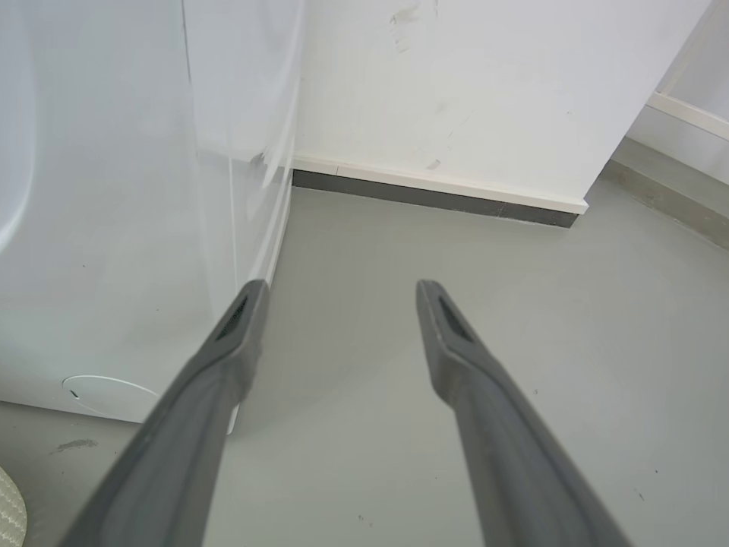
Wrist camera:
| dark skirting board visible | true |
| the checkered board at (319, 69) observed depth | no checkered board in view |
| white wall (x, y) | (459, 76) |
